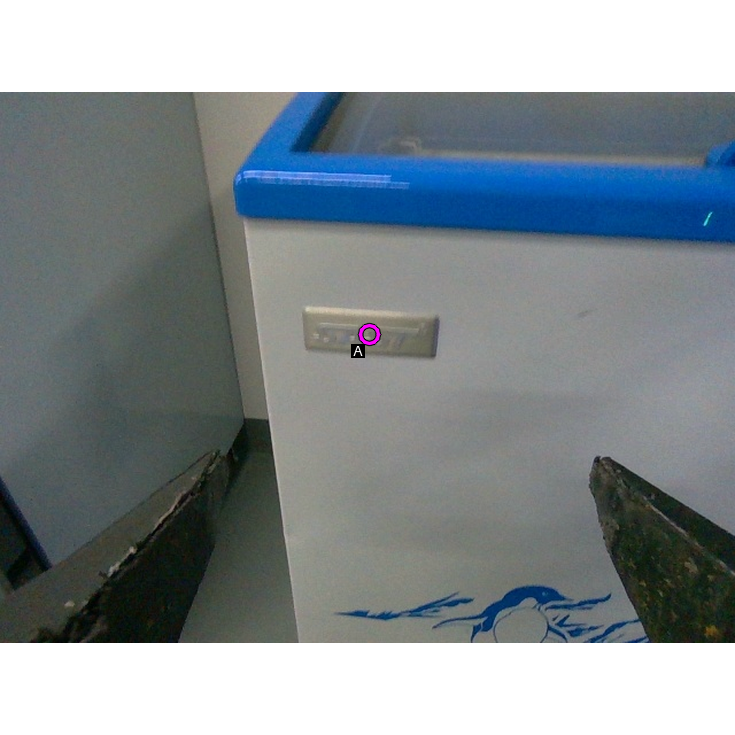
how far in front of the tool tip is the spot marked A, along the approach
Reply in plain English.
The spot marked A is 15 centimetres ahead.
